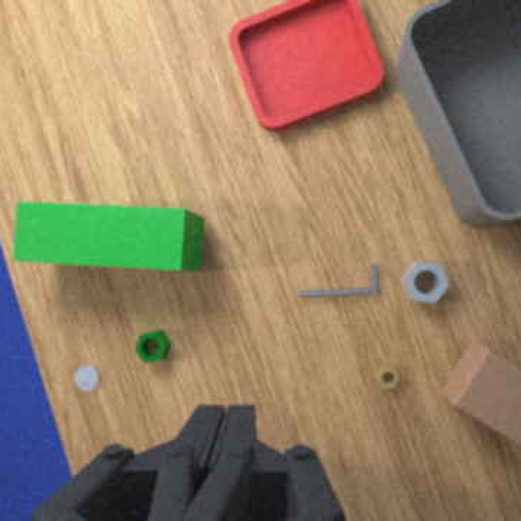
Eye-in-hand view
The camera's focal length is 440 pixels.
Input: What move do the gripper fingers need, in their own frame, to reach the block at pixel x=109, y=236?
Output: 5.0 inches left, 1.7 inches up and 8.9 inches forward in the gripper frame.
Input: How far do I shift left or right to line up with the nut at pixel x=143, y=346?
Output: 4.4 inches left, roughly.
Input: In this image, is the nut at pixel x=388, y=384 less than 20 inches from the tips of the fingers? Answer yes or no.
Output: yes
